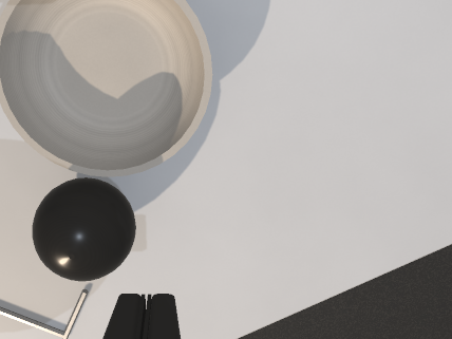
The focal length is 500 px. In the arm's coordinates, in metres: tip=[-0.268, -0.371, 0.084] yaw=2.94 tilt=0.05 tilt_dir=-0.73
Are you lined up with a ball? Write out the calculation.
Ball: at (83, 229)
Spot straight below the gripper: (173, 173)
Gap right in the picture ≈ -0.031 m
Gap up in the picture ≈ -0.007 m
Picture right, in the arm's axes = (cos(yaw), sin(yaw)) = (cos(2.94), sin(2.94)) = (-0.980, 0.200)
Picture up, in the arm's axes = (-sin(yaw), cos(yaw)) = (-0.200, -0.980)
Move = gap right * picture right + gap up * picture up = -0.031 * (-0.980, 0.200) + (-0.007) * (-0.200, -0.980) = (0.032, 0.001) m
Target = tip + move = (-0.268, -0.371) + (0.032, 0.001) = (-0.236, -0.370) m
Distance to move = sqrt(0.032^2 + 0.001^2) = 0.032 m
Lined up (within 0.02 m)? 0.032 >= 0.02, so no
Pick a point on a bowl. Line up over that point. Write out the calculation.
Bowl: at (101, 67)
Spot straight below the gripper: (173, 173)
Gap right in the picture ≈ -0.029 m
Gap up in the picture ≈ 0.048 m
Picture right, in the arm's axes = (cos(yaw), sin(yaw)) = (cos(2.94), sin(2.94)) = (-0.980, 0.200)
Picture up, in the arm's axes = (-sin(yaw), cos(yaw)) = (-0.200, -0.980)
Move = gap right * picture right + gap up * picture up = -0.029 * (-0.980, 0.200) + 0.048 * (-0.200, -0.980) = (0.019, -0.053) m
Target = tip + move = (-0.268, -0.371) + (0.019, -0.053) = (-0.249, -0.424) m
Distance to move = sqrt(0.019^2 + (-0.053)^2) = 0.056 m
Lined up to begin with (within 0.02 m)? 0.056 >= 0.02, so no
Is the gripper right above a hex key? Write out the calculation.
Hex key: at (7, 312)
Spot straight below the gripper: (173, 173)
Gap right in the picture ≈ -0.082 m
Gap up in the picture ≈ -0.077 m
Picture right, in the arm's axes = (cos(yaw), sin(yaw)) = (cos(2.94), sin(2.94)) = (-0.980, 0.200)
Picture up, in the arm's axes = (-sin(yaw), cos(yaw)) = (-0.200, -0.980)
Move = gap right * picture right + gap up * picture up = -0.082 * (-0.980, 0.200) + (-0.077) * (-0.200, -0.980) = (0.096, 0.059) m
Target = tip + move = (-0.268, -0.371) + (0.096, 0.059) = (-0.172, -0.312) m
Distance to move = sqrt(0.096^2 + 0.059^2) = 0.113 m
Lined up (within 0.02 m)? 0.113 >= 0.02, so no
